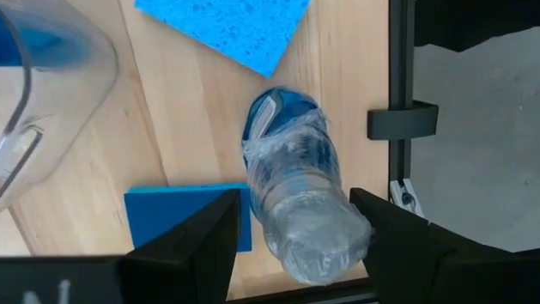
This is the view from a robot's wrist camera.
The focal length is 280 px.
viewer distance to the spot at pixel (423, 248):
0.062 metres
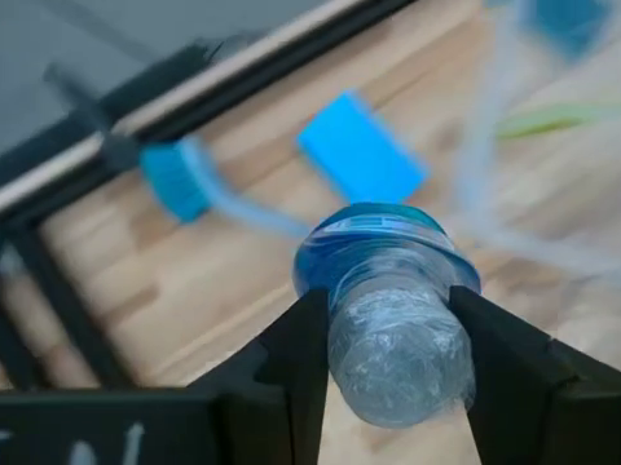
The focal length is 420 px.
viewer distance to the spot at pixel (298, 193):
0.373 metres
